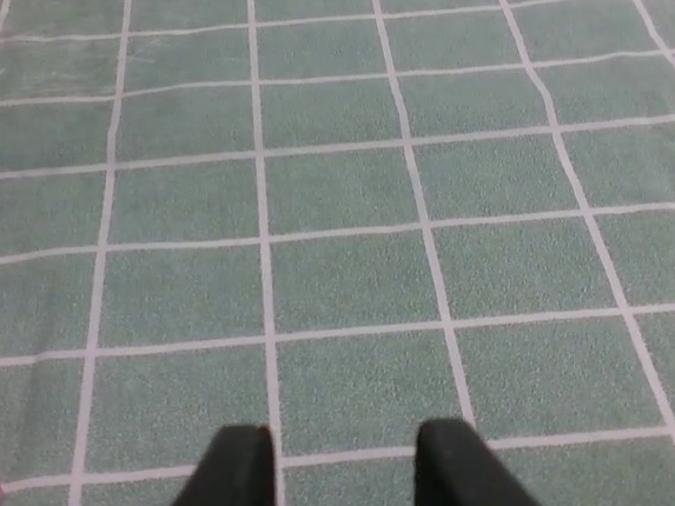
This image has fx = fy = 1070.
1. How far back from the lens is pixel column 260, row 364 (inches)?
About 9.9 in
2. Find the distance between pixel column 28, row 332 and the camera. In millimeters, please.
About 261 mm
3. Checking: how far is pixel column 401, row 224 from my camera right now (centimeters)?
About 28.6 cm
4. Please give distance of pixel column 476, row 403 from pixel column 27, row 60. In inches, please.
About 7.6 in
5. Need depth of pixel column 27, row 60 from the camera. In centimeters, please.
About 34.5 cm
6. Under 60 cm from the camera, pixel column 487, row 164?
Yes
